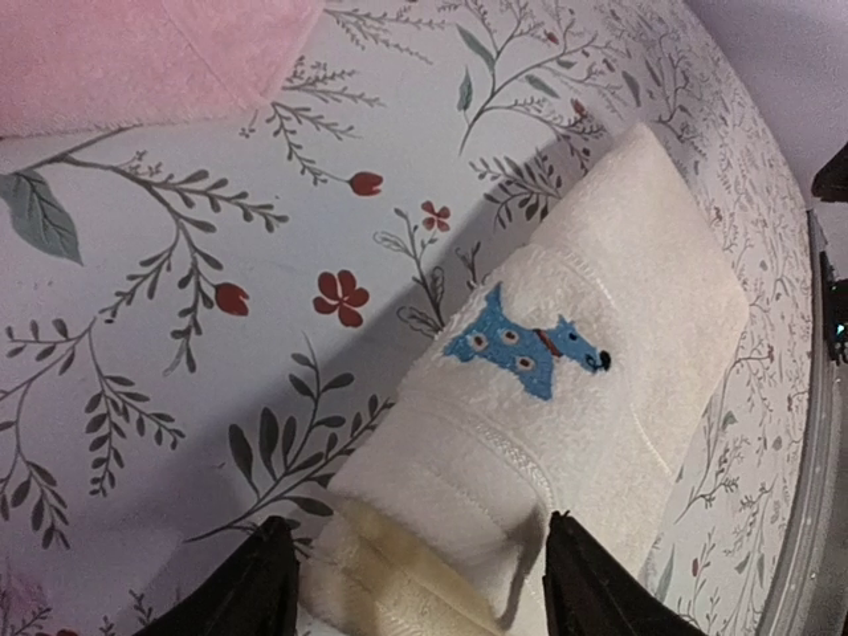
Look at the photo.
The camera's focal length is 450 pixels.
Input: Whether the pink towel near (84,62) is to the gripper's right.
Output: No
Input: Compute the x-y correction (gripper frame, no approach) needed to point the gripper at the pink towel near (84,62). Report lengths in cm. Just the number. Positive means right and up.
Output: (-9.7, 11.2)
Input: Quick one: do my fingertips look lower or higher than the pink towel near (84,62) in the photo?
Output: Lower
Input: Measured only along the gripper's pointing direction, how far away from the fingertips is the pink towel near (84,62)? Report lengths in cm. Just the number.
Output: 5.0
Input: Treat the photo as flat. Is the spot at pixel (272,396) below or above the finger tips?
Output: Above
